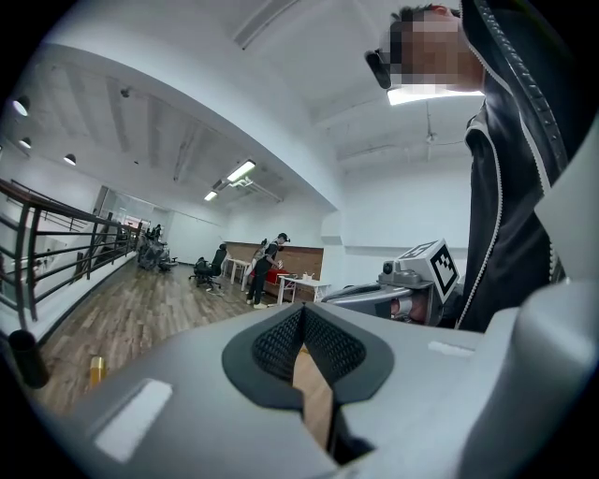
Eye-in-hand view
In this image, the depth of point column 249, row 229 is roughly 478.2 centimeters.
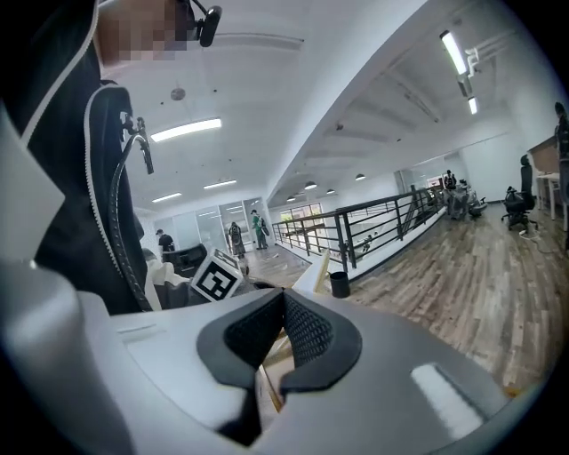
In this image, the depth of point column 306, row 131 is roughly 181.4 centimeters.
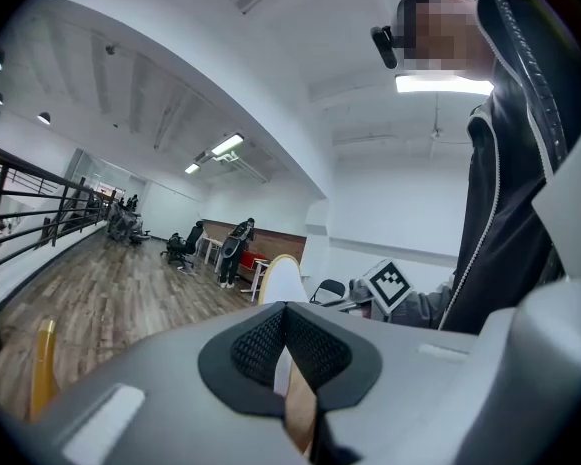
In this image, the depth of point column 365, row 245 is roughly 229.2 centimeters.
